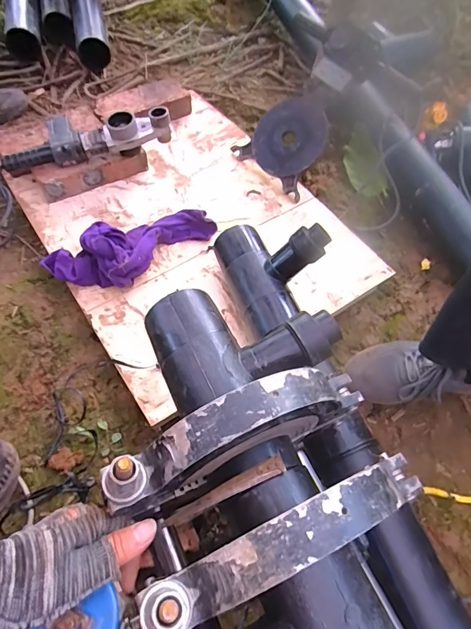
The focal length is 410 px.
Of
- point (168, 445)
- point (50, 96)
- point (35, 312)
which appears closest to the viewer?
point (168, 445)

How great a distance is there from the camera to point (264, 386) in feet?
1.111

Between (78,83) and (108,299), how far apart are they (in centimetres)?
79.9

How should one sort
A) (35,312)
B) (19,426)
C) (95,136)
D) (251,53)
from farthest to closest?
(251,53), (95,136), (35,312), (19,426)

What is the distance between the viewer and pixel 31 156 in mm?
825

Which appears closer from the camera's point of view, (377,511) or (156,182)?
(377,511)

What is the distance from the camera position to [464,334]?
534mm

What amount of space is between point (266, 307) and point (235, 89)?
0.825 metres

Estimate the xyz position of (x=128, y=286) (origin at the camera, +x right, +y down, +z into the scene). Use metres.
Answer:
(-0.199, -0.052, 0.751)

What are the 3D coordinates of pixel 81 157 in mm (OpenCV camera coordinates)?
(-321, -326, 846)

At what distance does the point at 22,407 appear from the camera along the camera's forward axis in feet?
2.191

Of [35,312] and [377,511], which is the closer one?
[377,511]

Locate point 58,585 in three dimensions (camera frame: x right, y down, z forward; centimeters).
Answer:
(-12.2, 18.6, 27.9)

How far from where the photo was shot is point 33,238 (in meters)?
0.862

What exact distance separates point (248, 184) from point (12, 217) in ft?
1.683

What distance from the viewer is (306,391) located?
0.352m

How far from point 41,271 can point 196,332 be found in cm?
52.3

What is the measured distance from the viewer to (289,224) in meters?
0.852

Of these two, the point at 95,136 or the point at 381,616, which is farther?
the point at 95,136

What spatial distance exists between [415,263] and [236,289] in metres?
0.409

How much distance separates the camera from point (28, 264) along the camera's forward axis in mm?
822

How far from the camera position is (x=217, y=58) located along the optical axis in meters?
1.246

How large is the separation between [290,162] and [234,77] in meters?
0.489
